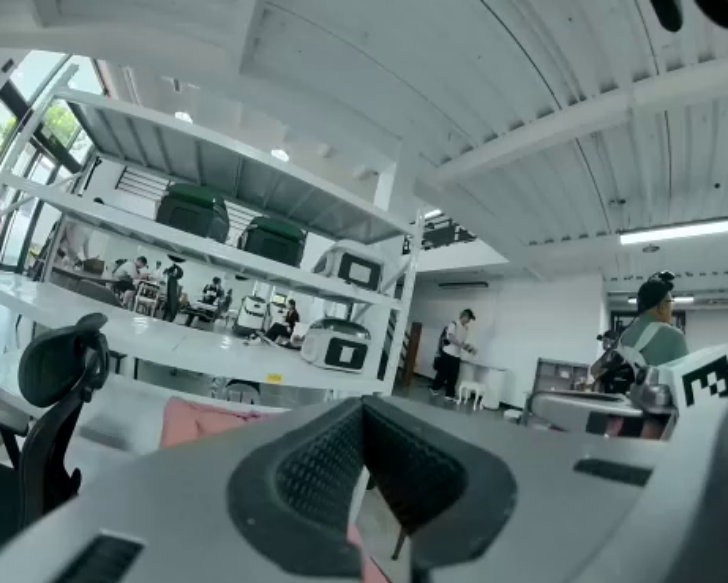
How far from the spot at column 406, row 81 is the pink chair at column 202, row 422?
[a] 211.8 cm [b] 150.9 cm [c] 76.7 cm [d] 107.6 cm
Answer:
a
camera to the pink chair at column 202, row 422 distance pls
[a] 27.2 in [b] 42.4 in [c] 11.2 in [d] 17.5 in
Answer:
a
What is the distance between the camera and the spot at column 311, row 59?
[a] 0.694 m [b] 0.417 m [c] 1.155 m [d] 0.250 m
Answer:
c
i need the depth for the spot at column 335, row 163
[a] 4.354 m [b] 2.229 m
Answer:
a
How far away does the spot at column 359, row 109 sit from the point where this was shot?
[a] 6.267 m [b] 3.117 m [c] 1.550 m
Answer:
c
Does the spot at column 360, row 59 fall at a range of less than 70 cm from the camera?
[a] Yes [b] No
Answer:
b
